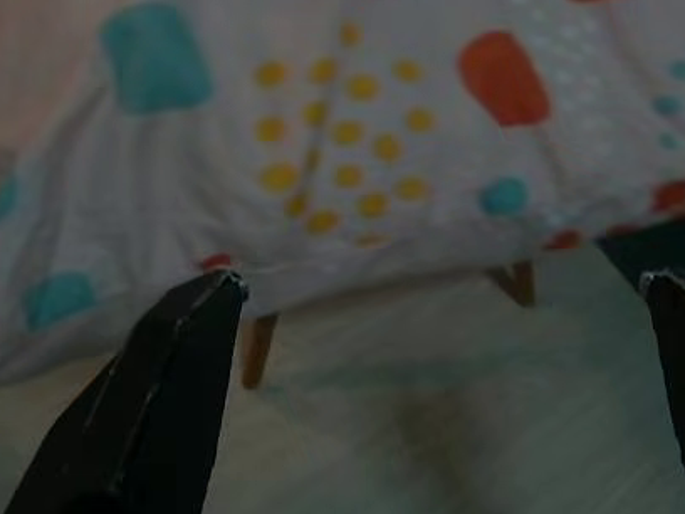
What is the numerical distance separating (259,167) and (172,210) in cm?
4.2

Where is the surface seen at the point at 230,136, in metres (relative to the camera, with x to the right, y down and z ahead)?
(-0.049, -0.053, 0.305)

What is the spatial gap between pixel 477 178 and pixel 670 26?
0.159 meters

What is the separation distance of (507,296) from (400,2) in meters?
0.594

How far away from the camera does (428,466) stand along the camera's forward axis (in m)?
0.811

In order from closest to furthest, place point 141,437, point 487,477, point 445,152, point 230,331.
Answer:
point 141,437 < point 230,331 < point 445,152 < point 487,477

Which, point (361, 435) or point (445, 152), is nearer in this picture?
point (445, 152)

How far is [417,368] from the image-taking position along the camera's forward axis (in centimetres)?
84.4

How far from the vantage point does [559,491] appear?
80.6cm

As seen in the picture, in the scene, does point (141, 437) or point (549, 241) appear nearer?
point (141, 437)

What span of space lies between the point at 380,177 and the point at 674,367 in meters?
0.245

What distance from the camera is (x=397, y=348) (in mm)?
852

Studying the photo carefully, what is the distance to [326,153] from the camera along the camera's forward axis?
0.323 meters

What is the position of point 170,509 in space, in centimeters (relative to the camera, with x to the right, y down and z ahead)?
(-2.0, 2.9, 8.2)

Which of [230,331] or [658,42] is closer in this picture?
[230,331]

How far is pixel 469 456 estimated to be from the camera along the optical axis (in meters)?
0.815

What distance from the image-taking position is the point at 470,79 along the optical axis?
35.4 centimetres

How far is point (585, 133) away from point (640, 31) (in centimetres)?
7.6

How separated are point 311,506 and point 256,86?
1.967ft

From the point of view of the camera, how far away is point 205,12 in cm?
30.9

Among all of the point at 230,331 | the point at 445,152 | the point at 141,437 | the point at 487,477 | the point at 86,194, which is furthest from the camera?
the point at 487,477

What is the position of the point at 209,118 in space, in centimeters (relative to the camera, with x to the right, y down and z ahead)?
(-5.8, -6.0, 30.1)

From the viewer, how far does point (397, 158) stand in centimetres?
33.7
